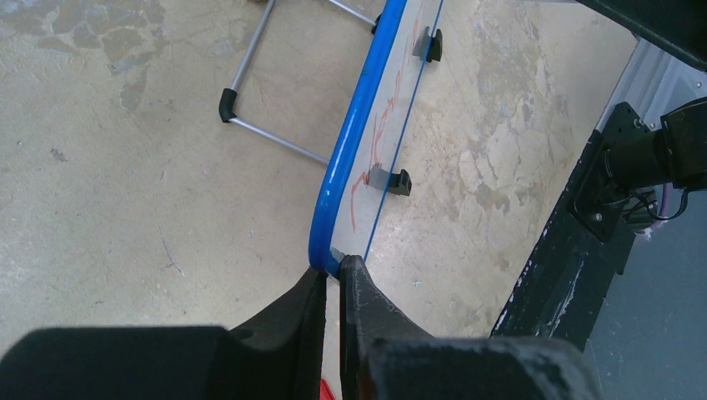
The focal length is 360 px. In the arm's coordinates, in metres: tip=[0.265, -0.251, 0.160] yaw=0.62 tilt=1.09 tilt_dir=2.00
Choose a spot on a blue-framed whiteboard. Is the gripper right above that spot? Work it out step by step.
Blue-framed whiteboard: pixel (339, 196)
Going straight down, the gripper lands at: (281, 270)
Error right in the image ~ -0.020 m (measured in the arm's xy plane; from this camera angle, the point appears right of the landing spot)
Error up in the image ~ 0.013 m
Image right, in the arm's axes = (cos(yaw), sin(yaw)) = (cos(0.62), sin(0.62)) = (0.814, 0.581)
Image up, in the arm's axes = (-sin(yaw), cos(yaw)) = (-0.581, 0.814)
Move = error right * image right + error up * image up = -0.020 * (0.814, 0.581) + 0.013 * (-0.581, 0.814) = (-0.024, -0.001) m
Target = tip + move = (0.265, -0.251) + (-0.024, -0.001) = (0.241, -0.252) m
Distance to move = sqrt((-0.024)**2 + (-0.001)**2) = 0.024 m
Lined up (within 0.02 m)? 0.024 >= 0.02, so no
